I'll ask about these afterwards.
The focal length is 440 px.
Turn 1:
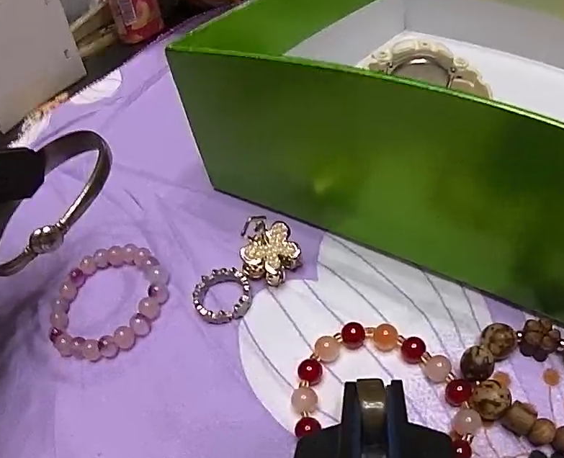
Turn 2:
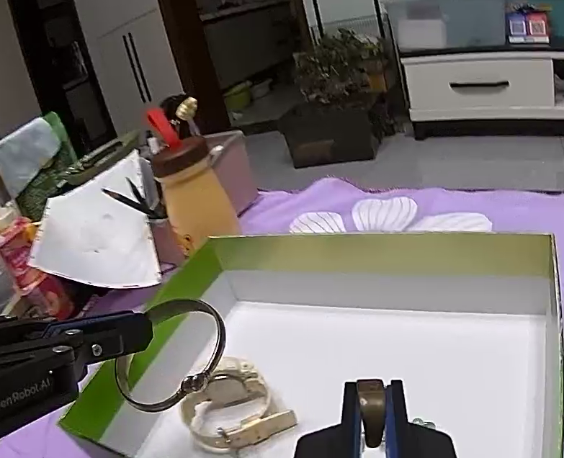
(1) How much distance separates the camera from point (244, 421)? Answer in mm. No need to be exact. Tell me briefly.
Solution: Looks like 260 millimeters.
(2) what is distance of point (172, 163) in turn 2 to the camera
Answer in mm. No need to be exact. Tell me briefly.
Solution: 413 millimeters.
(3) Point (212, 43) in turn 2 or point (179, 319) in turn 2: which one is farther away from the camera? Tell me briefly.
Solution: Point (212, 43) in turn 2 is more distant.
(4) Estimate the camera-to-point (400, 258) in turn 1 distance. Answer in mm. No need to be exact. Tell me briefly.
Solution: 159 millimeters or so.
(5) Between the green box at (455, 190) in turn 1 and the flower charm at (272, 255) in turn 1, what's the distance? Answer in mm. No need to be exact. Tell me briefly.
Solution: My estimate is 68 millimeters.
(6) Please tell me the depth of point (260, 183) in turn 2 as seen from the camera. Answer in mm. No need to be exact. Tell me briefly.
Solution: Depth: 1929 millimeters.
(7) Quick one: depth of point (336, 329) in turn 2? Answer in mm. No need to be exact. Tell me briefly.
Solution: 339 millimeters or so.
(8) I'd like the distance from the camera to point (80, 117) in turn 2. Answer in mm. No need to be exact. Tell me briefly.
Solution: Depth: 3751 millimeters.
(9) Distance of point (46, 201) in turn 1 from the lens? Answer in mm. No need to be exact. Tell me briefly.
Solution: Roughly 236 millimeters from the viewpoint.
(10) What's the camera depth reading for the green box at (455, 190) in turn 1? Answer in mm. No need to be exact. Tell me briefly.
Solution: About 118 millimeters from the camera.
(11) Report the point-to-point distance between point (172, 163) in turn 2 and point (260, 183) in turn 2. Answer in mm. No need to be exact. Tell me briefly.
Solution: The distance is about 1521 millimeters.
